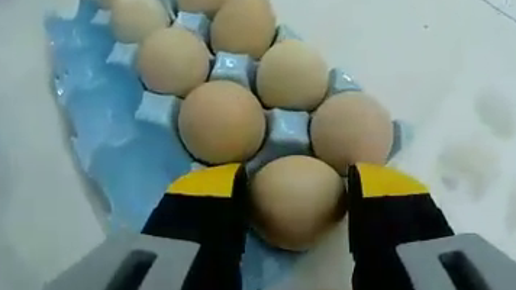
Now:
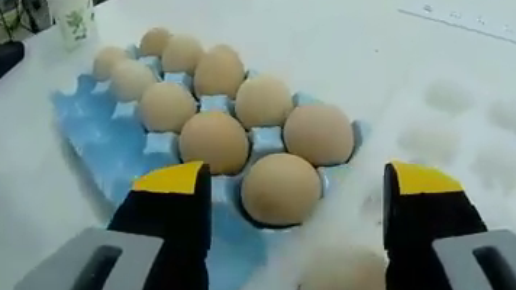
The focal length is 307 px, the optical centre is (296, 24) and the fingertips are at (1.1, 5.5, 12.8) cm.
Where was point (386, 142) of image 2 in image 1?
[426, 155]
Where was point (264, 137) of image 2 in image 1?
[287, 124]
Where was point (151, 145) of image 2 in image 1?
[145, 109]
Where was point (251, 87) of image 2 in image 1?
[280, 55]
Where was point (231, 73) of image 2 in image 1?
[258, 27]
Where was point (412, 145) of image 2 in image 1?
[451, 163]
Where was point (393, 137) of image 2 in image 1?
[435, 149]
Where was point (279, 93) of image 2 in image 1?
[313, 69]
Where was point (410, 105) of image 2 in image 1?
[457, 111]
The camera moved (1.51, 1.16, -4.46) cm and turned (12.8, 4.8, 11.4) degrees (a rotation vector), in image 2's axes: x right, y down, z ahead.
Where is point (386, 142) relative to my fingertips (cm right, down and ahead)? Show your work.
Match in image 1: (426, 155)
Lens distortion: significant, but it mostly cancels in the depth
Corrected for the turn = (426, 155) rotated by (-12.8, -4.8, -11.4) degrees = (442, 209)
Disparity in y = 209 - 142 = 67 px
Pixels from centre = 209 - 24 = 185 px
Depth = (focal length * move down - pixels from centre * move ahead) / disparity = (307 * 1.16 - 185 * (-4.46)) / 67 = (356.12 - (-825.1)) / 67 = 1181.22 / 67 = 17.6 cm
Right of the camera ~ 5.6 cm
Down from the camera ~ 7.4 cm
From the fingertips = (right, down, depth) - fingertips = (5.6, 7.4, 17.6) - (1.1, 5.5, 12.8) = (4.5, 1.9, 4.8) cm
Between the fingers? no
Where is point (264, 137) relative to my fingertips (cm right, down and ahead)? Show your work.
Match in image 1: (287, 124)
Lens distortion: small
Corrected for the turn = (287, 124) rotated by (-12.8, -4.8, -11.4) degrees = (288, 210)
Disparity in y = 210 - 137 = 73 px
Pixels from centre = 210 - 24 = 186 px
Depth = (focal length * move down - pixels from centre * move ahead) / disparity = (307 * 1.16 - 186 * (-4.46)) / 73 = (356.12 - (-829.56)) / 73 = 1185.68 / 73 = 16.2 cm
Right of the camera ~ -1.8 cm
Down from the camera ~ 6.3 cm
From the fingertips = (right, down, depth) - fingertips = (-1.8, 6.3, 16.2) - (1.1, 5.5, 12.8) = (-2.9, 0.8, 3.4) cm
Between the fingers? no
